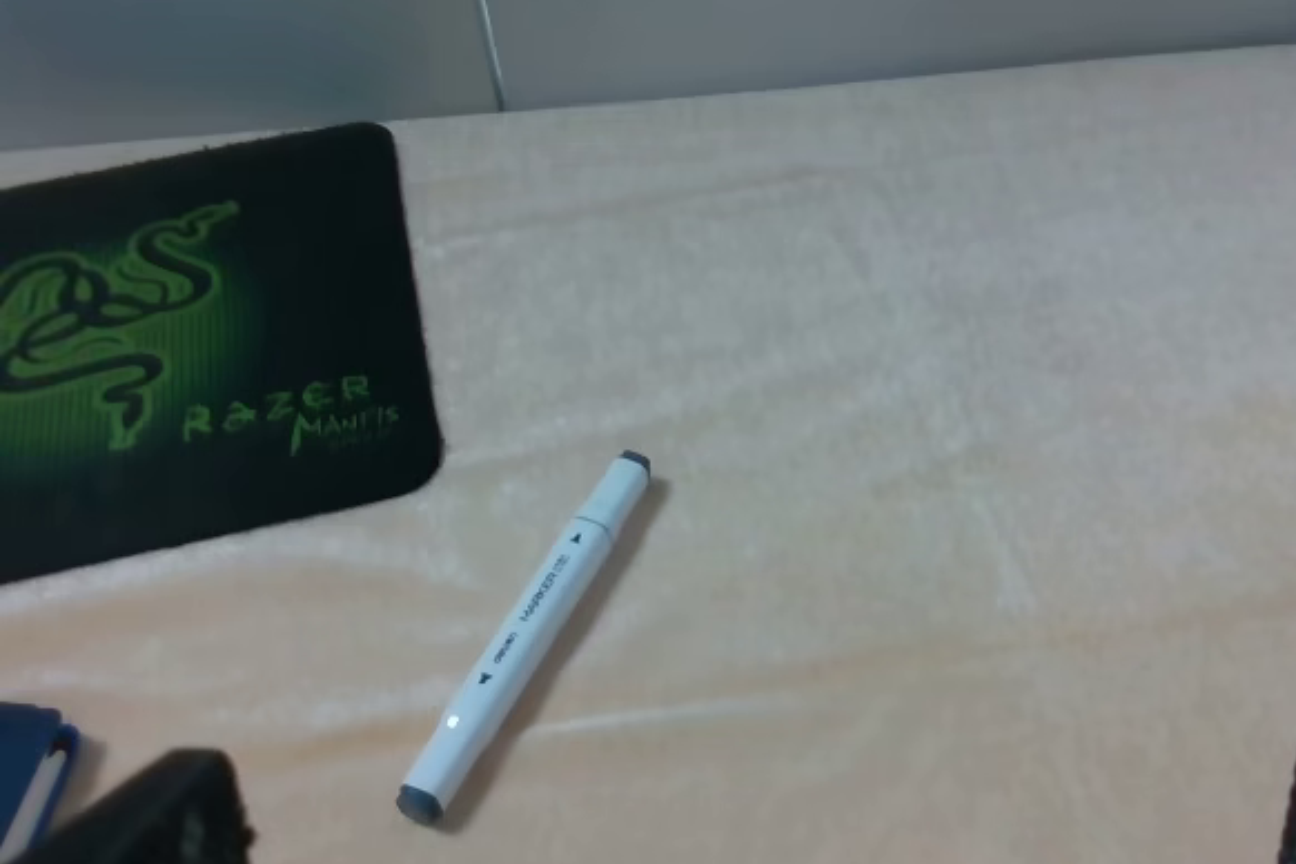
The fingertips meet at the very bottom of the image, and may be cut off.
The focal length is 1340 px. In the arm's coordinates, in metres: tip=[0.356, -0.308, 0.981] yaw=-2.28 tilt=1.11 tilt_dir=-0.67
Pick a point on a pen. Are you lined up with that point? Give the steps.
Pen: pixel (502, 671)
Going straight down, the gripper lands: below the image
Gap right in the image ≈ -0.086 m
Gap up in the image ≈ 0.179 m
Image right, in the arm's axes = (cos(yaw), sin(yaw)) = (cos(-2.28), sin(-2.28)) = (-0.651, -0.759)
Image up, in the arm's axes = (-sin(yaw), cos(yaw)) = (0.759, -0.651)
Move = gap right × image right + gap up × image up = -0.086 × (-0.651, -0.759) + 0.179 × (0.759, -0.651) = (0.192, -0.051) m
New position = tip + move = (0.356, -0.308) + (0.192, -0.051) = (0.548, -0.359) m
Length of the move = √(0.192² + (-0.051)²) = 0.199 m
Lined up (within 0.02 m)? 0.199 ≥ 0.02, so no
